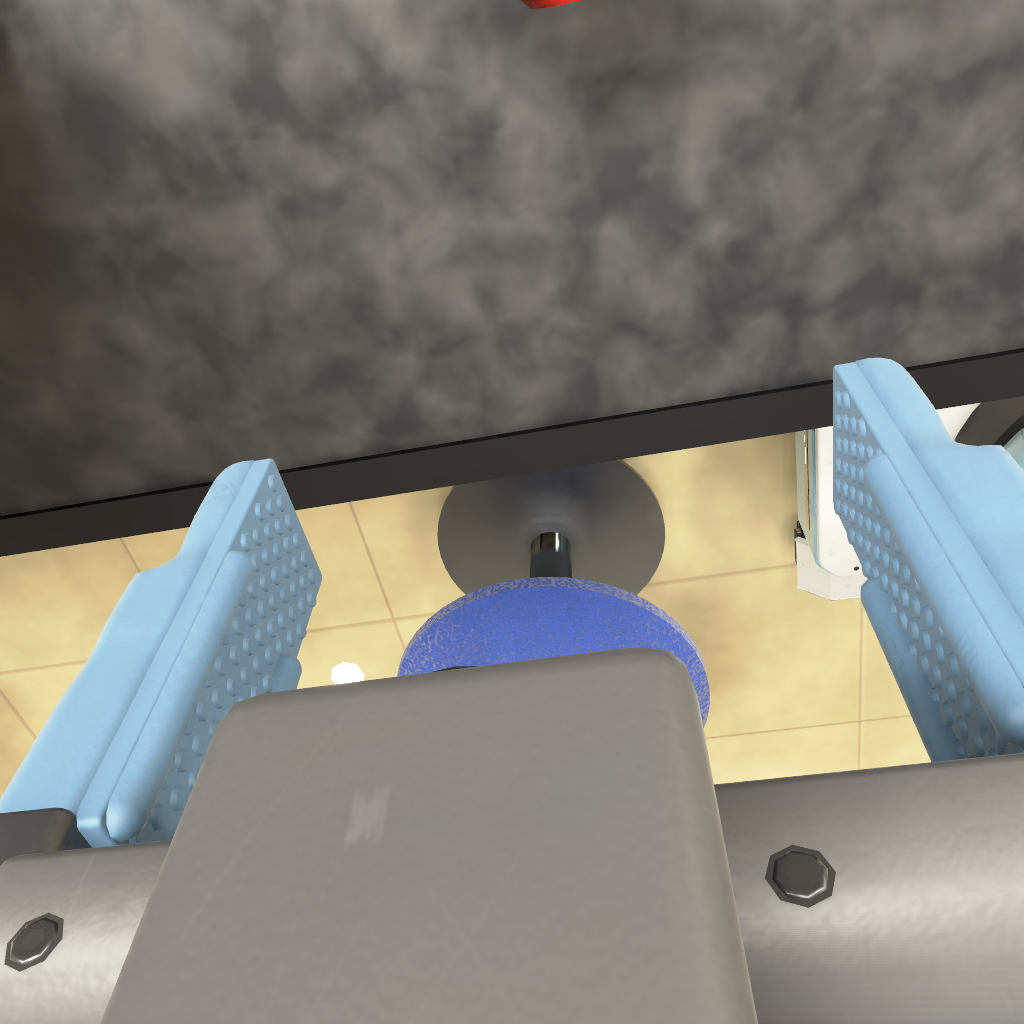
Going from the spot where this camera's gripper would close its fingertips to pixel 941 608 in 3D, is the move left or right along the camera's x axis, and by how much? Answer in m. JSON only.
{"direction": "right", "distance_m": 0.040}

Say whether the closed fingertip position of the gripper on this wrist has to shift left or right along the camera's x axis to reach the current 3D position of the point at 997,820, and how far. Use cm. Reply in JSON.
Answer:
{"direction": "right", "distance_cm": 2.8}

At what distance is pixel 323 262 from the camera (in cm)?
51.4

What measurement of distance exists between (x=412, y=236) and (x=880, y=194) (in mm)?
257

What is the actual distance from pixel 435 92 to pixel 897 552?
0.416 m

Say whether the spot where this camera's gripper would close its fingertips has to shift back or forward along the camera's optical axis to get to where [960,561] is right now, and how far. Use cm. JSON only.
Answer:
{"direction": "back", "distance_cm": 5.7}

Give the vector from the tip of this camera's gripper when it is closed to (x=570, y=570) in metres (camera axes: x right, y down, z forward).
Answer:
(0.090, 0.103, 1.325)

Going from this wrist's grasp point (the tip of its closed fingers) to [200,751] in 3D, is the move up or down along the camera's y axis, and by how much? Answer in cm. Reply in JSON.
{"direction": "down", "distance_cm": 3.7}

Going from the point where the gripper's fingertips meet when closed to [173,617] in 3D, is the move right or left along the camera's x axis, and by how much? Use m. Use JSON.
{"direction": "left", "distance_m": 0.054}

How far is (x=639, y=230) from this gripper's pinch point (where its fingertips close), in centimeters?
37.7

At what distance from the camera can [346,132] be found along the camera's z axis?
18.64 inches

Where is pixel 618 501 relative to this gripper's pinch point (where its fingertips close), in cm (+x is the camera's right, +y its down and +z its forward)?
(17.2, -1.2, 135.1)

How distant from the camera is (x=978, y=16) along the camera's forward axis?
17.04 inches

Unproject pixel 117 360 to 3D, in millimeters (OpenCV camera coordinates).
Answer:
(-245, -94, 555)

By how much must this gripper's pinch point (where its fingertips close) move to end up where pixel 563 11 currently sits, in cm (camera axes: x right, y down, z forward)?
(1.8, -24.0, 28.0)

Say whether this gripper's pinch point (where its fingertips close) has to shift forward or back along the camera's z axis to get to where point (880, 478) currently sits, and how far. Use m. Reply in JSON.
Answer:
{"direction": "back", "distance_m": 0.040}

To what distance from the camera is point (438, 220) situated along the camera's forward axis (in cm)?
49.8

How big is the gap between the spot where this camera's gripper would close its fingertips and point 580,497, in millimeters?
1347

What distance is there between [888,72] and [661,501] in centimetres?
115.9

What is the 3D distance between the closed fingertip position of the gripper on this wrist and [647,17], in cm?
37.1
